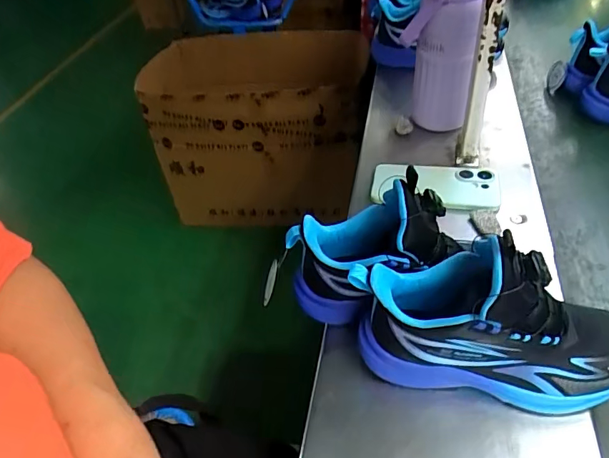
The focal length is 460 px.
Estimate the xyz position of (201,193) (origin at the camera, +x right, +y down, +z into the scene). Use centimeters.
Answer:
(-36.3, -12.5, 161.0)

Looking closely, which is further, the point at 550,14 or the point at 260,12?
the point at 260,12

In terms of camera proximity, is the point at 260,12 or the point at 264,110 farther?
the point at 260,12

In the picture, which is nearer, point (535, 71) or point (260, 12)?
point (535, 71)

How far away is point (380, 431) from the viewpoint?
0.390 metres

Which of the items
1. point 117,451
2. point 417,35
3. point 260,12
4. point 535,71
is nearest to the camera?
point 117,451

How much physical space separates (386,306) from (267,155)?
108.7cm

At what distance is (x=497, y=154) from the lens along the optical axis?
64.7cm

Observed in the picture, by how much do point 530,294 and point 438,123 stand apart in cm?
46.3

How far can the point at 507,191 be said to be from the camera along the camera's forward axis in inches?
22.96

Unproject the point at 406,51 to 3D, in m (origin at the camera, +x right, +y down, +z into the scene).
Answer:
(0.180, -0.314, 0.805)

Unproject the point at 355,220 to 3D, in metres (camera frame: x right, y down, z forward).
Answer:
(0.051, -0.009, 0.452)

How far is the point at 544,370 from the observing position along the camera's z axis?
0.367 meters

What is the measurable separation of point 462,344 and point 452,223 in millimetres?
240

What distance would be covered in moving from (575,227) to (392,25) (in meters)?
0.492

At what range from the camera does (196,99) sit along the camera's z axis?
1342 millimetres

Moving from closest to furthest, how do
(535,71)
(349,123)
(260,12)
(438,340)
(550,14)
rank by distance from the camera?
(438,340)
(535,71)
(550,14)
(349,123)
(260,12)

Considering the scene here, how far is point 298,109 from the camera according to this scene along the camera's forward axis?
4.141 feet

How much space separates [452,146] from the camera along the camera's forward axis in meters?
0.666

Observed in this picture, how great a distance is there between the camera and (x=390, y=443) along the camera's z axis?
0.383 m

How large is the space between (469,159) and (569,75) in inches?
11.38

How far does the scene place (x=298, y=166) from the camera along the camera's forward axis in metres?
1.455

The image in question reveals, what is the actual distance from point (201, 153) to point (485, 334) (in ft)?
4.212
